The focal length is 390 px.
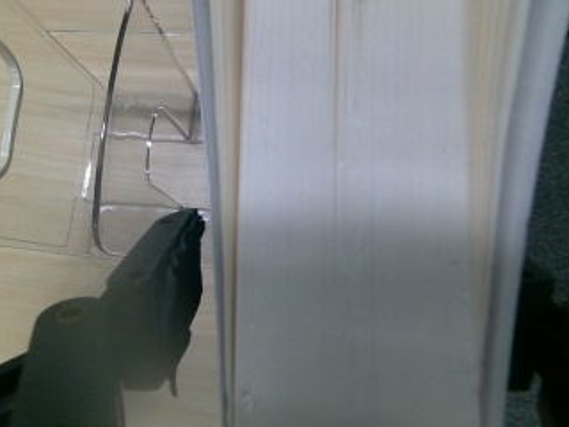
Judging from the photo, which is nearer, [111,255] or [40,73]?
[111,255]

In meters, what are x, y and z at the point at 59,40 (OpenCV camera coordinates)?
(-0.200, -0.154, 0.336)

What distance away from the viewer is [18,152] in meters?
0.321

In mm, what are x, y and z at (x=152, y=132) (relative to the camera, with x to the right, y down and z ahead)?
(-110, -67, 317)

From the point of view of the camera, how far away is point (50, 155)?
1.045 ft

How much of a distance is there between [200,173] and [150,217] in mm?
53

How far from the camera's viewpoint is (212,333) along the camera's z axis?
0.286 metres

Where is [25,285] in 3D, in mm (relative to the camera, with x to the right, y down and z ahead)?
(-207, 58, 301)

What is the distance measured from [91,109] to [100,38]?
0.065 metres

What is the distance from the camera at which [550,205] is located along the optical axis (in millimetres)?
922

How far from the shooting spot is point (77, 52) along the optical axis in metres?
0.332

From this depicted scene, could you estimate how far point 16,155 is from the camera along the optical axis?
0.320 metres

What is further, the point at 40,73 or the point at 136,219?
the point at 40,73

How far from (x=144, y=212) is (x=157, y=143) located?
58 millimetres

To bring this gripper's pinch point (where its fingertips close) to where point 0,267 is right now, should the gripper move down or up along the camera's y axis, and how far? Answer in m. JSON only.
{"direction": "down", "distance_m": 0.036}

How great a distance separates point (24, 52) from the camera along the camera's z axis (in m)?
0.336

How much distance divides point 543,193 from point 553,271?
0.184m

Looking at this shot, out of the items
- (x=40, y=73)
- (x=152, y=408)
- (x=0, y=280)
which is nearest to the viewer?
(x=152, y=408)

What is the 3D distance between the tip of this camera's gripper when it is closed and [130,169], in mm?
243

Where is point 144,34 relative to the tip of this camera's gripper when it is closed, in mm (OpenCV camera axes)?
(-95, -122, 129)

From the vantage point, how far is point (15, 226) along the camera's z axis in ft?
1.017

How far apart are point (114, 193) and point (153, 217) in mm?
40

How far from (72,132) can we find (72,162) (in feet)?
0.087

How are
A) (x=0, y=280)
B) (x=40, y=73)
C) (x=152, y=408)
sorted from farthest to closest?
(x=40, y=73) > (x=0, y=280) > (x=152, y=408)

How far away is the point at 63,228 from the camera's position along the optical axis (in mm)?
307
